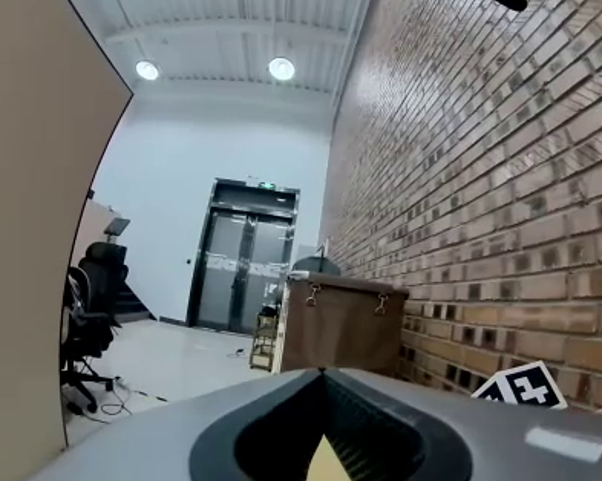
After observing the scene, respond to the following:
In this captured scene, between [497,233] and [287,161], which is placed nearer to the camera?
[497,233]

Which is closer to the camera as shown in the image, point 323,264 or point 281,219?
point 323,264

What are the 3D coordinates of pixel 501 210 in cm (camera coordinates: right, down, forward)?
(51.4, -8.8, 47.7)

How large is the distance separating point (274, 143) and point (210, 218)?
2.044 metres

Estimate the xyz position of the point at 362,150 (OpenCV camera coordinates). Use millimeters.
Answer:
(566, -854, 2082)

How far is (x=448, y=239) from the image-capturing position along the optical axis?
0.693 metres

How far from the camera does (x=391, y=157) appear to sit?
52.43 inches

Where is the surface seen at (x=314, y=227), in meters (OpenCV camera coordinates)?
(0.266, -0.257, 4.486)

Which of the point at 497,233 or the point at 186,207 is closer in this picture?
the point at 497,233

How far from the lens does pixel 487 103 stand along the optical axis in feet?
1.760

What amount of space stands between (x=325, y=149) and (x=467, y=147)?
4.513 meters

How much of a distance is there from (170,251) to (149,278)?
0.667 meters

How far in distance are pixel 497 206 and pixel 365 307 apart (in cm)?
48.1

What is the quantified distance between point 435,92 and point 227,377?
2873 mm

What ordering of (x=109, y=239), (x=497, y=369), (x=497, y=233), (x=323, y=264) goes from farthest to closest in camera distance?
(x=109, y=239), (x=323, y=264), (x=497, y=233), (x=497, y=369)

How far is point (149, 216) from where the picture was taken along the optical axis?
4.250m

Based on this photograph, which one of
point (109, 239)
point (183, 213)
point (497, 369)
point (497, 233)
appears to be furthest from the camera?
point (183, 213)

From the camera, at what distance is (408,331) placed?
0.827 m

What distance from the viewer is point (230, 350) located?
3.224 m

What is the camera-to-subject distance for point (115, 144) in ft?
14.612

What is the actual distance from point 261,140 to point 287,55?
1843 mm

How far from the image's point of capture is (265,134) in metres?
4.785

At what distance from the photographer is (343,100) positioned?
387.8 cm
